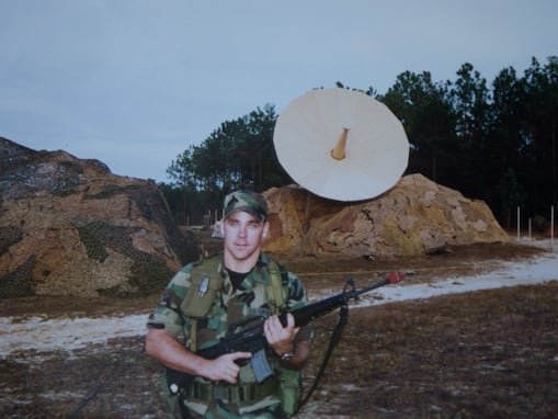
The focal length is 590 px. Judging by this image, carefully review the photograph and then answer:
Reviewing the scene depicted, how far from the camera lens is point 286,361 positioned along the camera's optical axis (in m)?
2.60

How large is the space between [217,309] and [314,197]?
2397cm

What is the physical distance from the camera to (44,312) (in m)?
12.0

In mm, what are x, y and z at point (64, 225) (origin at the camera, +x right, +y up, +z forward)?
(-5139, -381, 14220)

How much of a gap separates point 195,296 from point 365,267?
55.5ft

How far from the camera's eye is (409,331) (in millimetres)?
9419

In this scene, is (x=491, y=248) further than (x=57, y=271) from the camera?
Yes

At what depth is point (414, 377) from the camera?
696 cm

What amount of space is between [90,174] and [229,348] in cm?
1427

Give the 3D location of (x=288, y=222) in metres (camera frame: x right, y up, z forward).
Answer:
(0.45, -0.57, 26.47)

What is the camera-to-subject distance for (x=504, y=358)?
25.4ft

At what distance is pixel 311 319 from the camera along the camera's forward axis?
267 cm

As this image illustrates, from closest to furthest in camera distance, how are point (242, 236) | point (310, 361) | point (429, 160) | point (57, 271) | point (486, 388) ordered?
1. point (242, 236)
2. point (486, 388)
3. point (310, 361)
4. point (57, 271)
5. point (429, 160)

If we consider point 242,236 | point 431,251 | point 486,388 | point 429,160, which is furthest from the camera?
point 429,160

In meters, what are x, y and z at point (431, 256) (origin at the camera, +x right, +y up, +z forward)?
(5.80, -1.77, 22.27)

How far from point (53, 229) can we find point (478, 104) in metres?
40.9

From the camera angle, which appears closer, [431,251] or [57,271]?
[57,271]

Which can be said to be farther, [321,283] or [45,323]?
[321,283]

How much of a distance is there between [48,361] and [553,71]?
51315 mm

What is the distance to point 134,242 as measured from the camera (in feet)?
46.9

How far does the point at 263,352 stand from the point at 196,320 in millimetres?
360

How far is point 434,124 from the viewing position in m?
44.0

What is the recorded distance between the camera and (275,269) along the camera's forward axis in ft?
9.07
